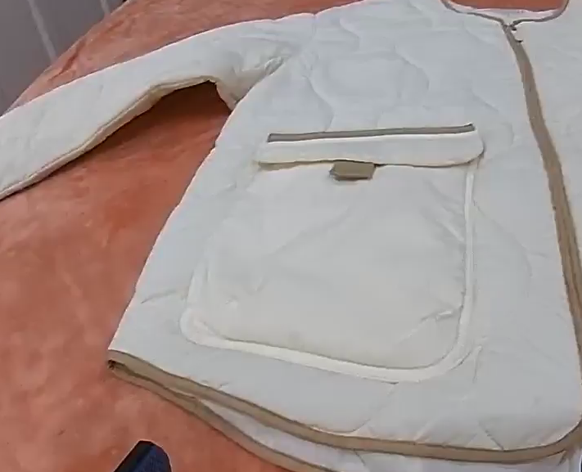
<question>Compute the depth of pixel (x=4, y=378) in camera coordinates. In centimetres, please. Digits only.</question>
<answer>28</answer>
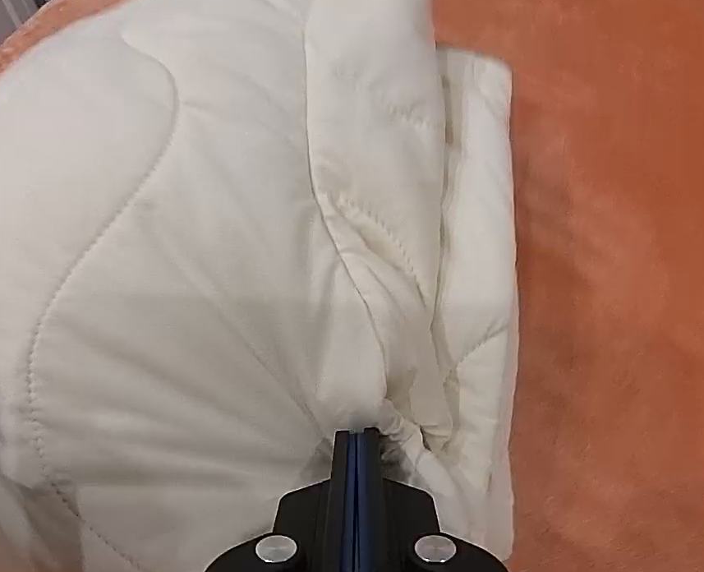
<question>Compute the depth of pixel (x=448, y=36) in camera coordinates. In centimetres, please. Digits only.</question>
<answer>34</answer>
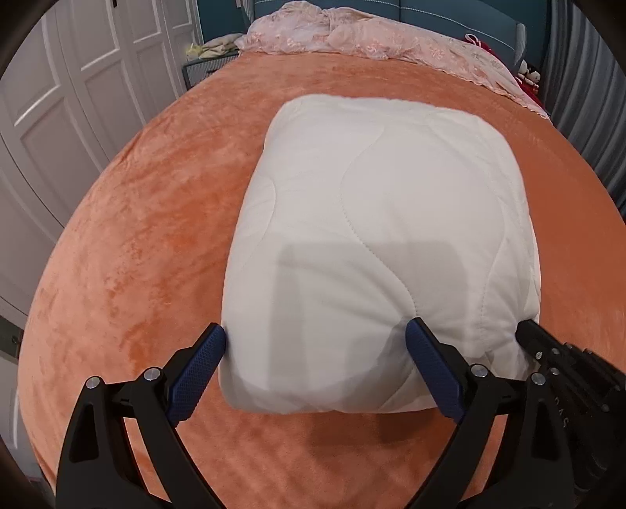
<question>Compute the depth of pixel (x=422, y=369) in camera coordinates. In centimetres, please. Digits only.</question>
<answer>8</answer>
